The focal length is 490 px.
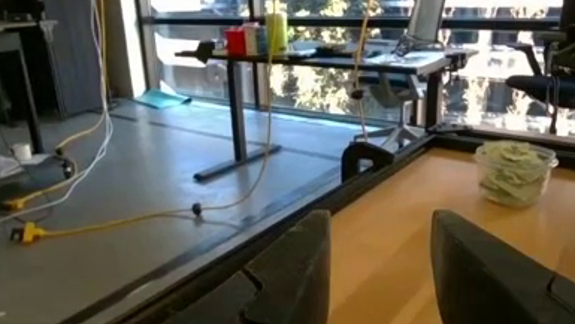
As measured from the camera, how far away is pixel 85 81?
4.30 metres

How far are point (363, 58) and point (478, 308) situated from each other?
214.3 cm

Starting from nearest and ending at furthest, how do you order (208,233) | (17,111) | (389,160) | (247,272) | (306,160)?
1. (247,272)
2. (389,160)
3. (208,233)
4. (306,160)
5. (17,111)

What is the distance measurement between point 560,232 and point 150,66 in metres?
4.88

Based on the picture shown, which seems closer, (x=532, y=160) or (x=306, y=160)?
(x=532, y=160)

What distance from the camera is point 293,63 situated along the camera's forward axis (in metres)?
2.24

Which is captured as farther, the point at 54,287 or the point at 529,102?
the point at 529,102

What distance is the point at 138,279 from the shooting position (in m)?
2.01

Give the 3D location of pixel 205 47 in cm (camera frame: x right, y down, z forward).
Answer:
(-44.2, -62.6, 265.1)

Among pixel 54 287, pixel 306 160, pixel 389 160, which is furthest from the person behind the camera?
pixel 306 160

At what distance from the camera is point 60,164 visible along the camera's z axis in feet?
10.23

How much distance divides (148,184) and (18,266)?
3.082ft

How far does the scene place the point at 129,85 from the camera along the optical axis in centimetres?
495.9

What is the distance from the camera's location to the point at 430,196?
2.051 feet

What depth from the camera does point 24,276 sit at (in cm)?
207.1

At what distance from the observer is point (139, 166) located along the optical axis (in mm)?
3282

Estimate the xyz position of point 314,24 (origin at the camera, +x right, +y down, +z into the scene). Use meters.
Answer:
(0.213, -1.062, 3.699)

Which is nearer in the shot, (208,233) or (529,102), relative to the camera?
(208,233)

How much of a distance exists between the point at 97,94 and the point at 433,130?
411.8cm

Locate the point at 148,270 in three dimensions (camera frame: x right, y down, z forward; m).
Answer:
(-0.572, 0.452, 2.070)

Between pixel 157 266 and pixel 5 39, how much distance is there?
5.624 ft

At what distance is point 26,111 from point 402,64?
7.841ft

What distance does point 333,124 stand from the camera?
3922 millimetres
